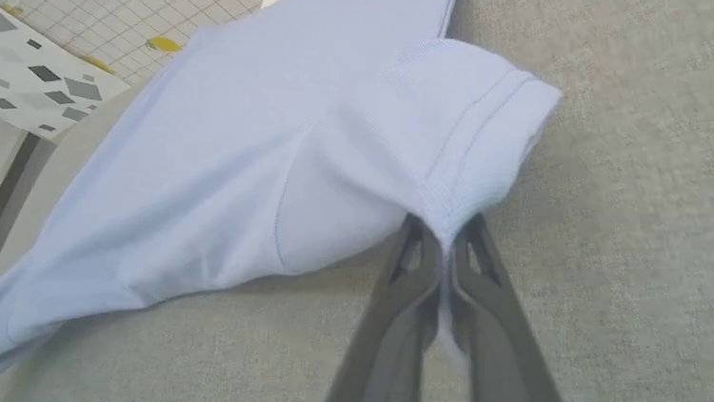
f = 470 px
From the camera's point of view, is the garment located at (226, 150) or point (599, 351) farther away?
The garment located at (226, 150) is more distant.
From the camera's point of view, is point (12, 157) or point (208, 82) farther away?
Point (12, 157) is more distant.
From the camera's point of view, is point (19, 37) or point (612, 33) farther away?
Point (19, 37) is more distant.
From the camera's point of view, is point (150, 346) or point (75, 74) farther away?
Point (75, 74) is more distant.
Determine the distance from point (599, 351) to the garment located at (226, 150). (Unit: metres)
The distance is about 0.237 m.
